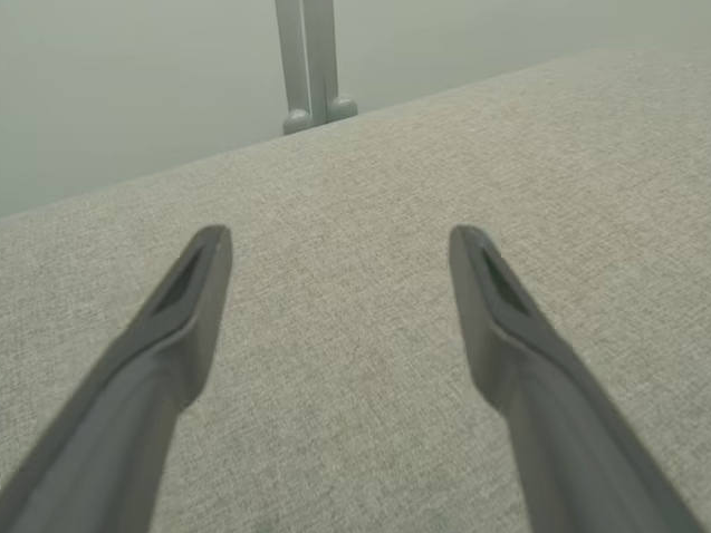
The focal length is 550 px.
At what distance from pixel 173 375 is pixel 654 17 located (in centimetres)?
108.0

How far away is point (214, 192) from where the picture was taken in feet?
0.988

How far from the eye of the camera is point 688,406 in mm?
181

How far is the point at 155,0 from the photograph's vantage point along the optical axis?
53.2 centimetres

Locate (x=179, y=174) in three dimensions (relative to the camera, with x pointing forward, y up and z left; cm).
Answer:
(32.7, 5.7, 10.9)

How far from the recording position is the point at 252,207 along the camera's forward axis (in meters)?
0.282

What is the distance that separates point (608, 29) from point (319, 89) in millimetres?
521

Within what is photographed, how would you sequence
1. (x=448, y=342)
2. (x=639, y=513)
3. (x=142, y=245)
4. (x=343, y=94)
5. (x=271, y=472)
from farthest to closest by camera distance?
(x=343, y=94) → (x=142, y=245) → (x=448, y=342) → (x=271, y=472) → (x=639, y=513)

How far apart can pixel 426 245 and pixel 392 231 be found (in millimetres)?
19

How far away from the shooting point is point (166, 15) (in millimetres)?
545

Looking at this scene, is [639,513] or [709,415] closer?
[639,513]

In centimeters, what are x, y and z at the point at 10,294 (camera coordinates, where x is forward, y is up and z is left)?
(23.6, -1.3, 15.5)

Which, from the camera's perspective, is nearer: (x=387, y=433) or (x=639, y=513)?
(x=639, y=513)

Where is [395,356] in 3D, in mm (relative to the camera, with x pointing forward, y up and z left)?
(199, -32, -14)

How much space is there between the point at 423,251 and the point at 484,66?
2.151 feet

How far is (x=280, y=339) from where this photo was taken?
20.6 centimetres

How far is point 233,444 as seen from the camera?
0.571 ft

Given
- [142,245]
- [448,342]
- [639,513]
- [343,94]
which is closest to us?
[639,513]

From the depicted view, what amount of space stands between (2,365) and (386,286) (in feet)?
0.499

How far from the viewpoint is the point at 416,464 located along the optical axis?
168 millimetres

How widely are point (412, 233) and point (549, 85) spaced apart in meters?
0.229

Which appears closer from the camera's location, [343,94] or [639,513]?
[639,513]

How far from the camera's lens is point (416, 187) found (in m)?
0.287
